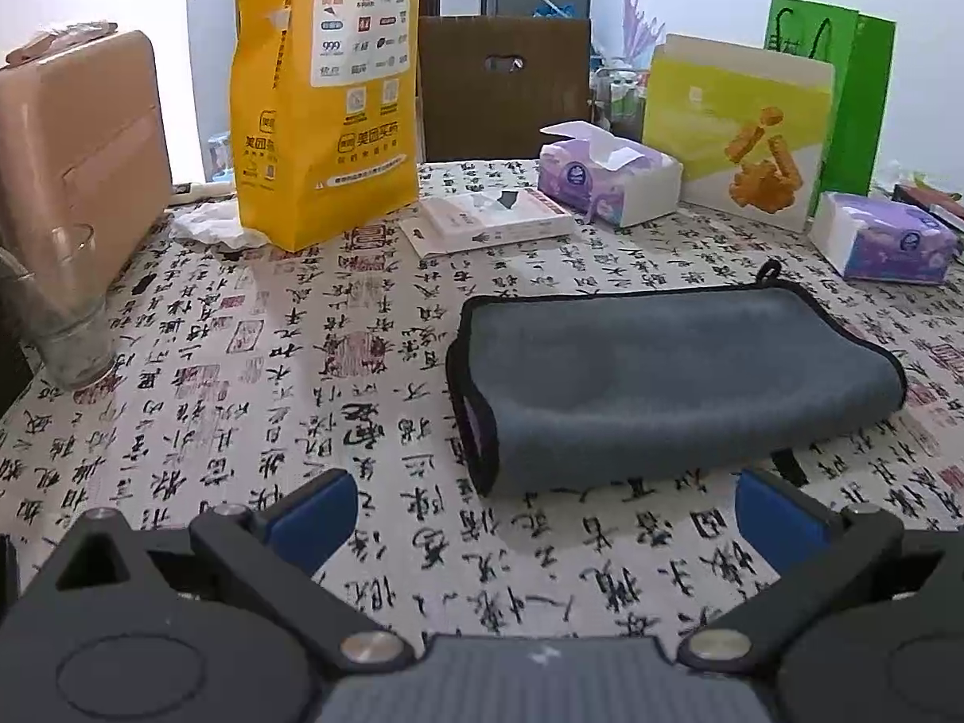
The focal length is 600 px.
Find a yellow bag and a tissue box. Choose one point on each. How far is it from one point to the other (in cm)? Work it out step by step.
Yellow bag: pixel (328, 1), depth ≈ 43.0 cm
Tissue box: pixel (615, 180), depth ≈ 58.5 cm
Difference across the image ≈ 28.8 cm
Depth difference = 58.5 - 43.0 = 15.5 cm
Distance = √(difference across the image² + depth difference²) = √(28.8² + 15.5²) = 32.7 cm
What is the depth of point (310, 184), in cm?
51.0
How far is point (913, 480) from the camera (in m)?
0.320
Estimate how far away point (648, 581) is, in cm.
26.7
